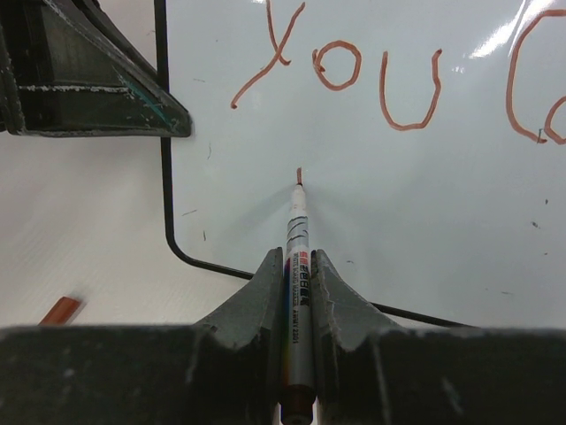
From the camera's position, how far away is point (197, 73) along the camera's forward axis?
0.191 meters

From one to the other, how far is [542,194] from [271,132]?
0.138 metres

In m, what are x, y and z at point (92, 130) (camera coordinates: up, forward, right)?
(0.042, 0.200, -0.097)

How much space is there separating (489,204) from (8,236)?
0.321m

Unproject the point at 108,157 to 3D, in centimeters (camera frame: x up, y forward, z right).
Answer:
(4.5, 31.5, -14.0)

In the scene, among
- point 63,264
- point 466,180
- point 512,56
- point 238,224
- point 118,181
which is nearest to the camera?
point 512,56

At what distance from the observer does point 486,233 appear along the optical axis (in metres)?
0.196

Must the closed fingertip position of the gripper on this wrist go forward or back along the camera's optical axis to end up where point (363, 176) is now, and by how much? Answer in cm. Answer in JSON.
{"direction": "forward", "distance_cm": 4.7}

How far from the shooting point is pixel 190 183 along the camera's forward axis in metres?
0.223

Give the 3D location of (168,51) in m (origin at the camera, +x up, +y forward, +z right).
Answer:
(0.079, 0.190, -0.056)

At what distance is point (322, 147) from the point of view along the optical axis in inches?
7.60

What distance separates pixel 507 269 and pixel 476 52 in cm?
11.7

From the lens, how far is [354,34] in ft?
0.545

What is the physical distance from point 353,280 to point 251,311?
15.1 cm

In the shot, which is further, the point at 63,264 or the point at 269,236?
the point at 63,264

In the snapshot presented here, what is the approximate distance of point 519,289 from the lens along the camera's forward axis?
20.7 centimetres

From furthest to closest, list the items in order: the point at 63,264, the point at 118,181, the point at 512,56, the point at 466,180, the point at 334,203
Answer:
the point at 118,181, the point at 63,264, the point at 334,203, the point at 466,180, the point at 512,56

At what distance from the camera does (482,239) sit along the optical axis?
0.651 ft

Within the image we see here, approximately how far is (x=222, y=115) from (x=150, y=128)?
0.128 feet

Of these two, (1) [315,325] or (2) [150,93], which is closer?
(1) [315,325]

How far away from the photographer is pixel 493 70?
0.161 metres

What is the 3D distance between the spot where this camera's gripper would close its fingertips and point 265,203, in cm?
7.2

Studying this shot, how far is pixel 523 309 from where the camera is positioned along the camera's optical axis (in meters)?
0.212

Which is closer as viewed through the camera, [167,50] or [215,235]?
[167,50]

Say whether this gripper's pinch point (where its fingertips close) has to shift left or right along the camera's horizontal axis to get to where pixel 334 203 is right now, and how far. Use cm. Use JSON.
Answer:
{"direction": "right", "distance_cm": 2.2}

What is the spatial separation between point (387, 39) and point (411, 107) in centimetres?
3.2

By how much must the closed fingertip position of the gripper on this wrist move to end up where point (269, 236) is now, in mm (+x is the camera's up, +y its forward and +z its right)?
(3, 77, -14)
